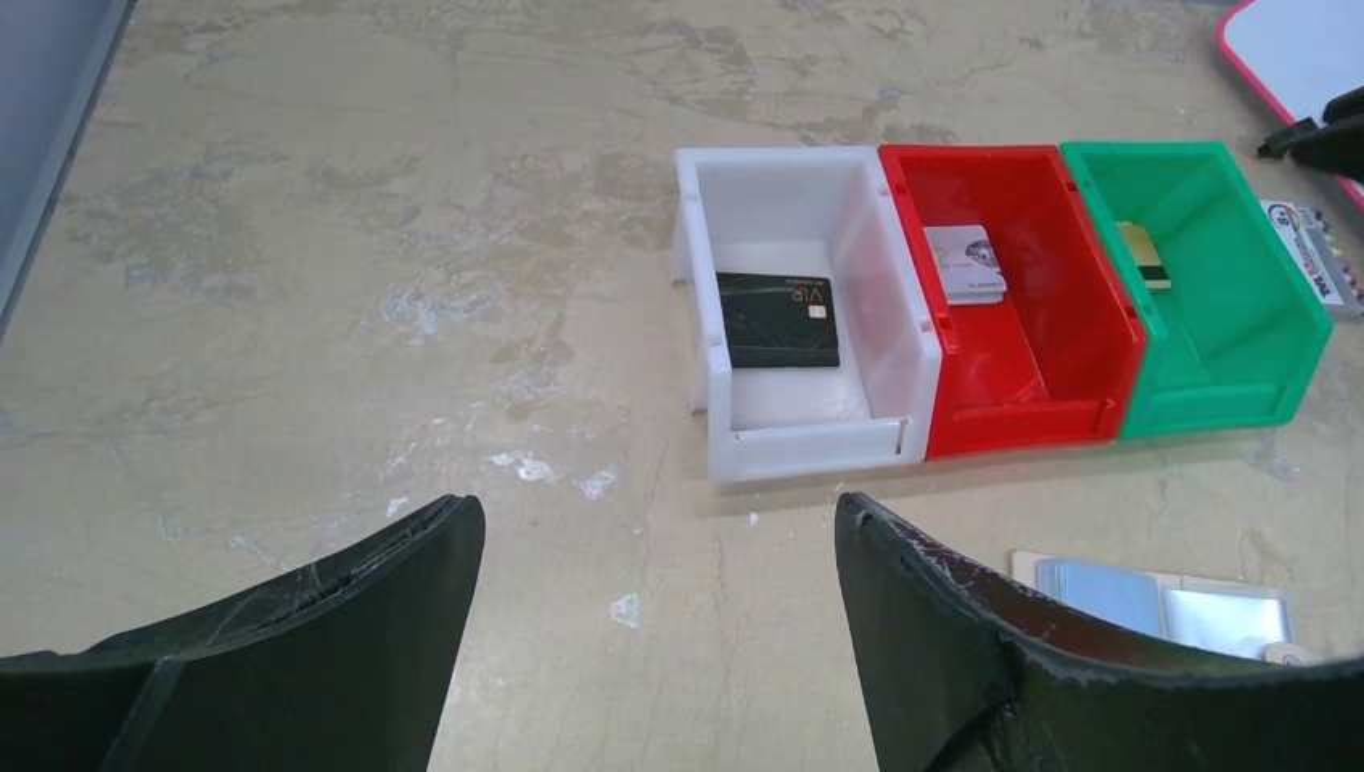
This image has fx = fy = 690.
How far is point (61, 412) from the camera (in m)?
0.36
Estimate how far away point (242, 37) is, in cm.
48.8
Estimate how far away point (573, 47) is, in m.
0.52
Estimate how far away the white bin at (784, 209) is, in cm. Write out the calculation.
True size ≈ 18.3 cm
Edges: (790, 149), (822, 472)
Apparent size = √((822 − 790)² + (472 − 149)²) = 325 px
Depth = focal length × true size / apparent size = 690 × 18.3 / 325 = 38.9 cm
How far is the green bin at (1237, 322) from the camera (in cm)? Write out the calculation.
True size ≈ 18.3 cm
Edges: (1177, 143), (1235, 427)
Apparent size = √((1235 − 1177)² + (427 − 143)²) = 290 px
Depth = focal length × true size / apparent size = 690 × 18.3 / 290 = 43.5 cm
